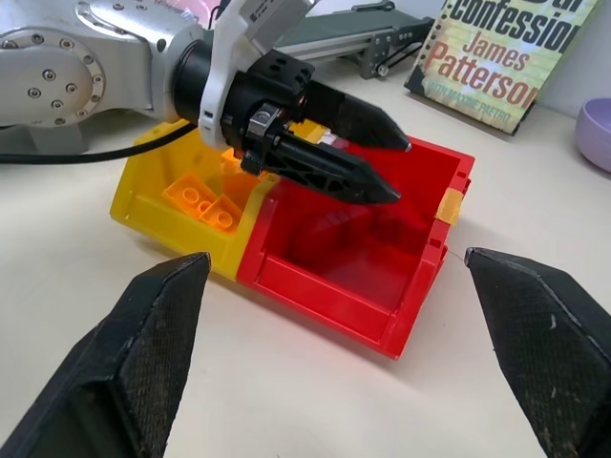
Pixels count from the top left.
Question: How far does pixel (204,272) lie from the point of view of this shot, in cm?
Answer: 10.1

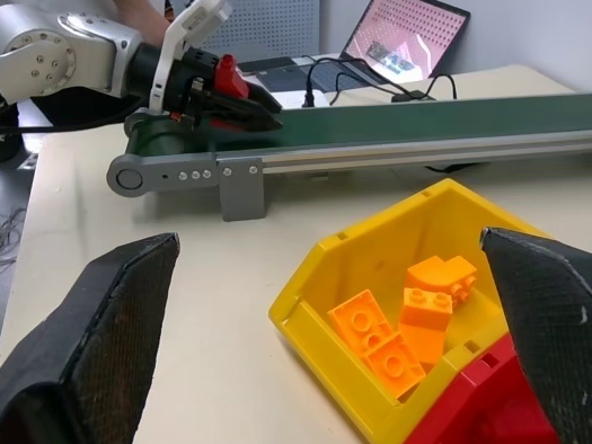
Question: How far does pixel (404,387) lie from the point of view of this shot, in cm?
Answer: 26.9

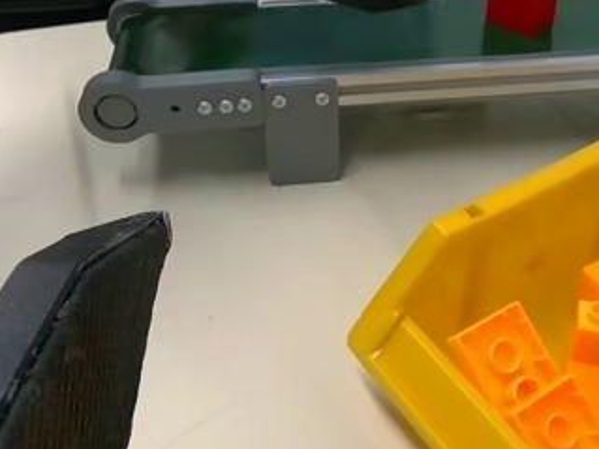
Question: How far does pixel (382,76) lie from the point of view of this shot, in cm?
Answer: 39.8

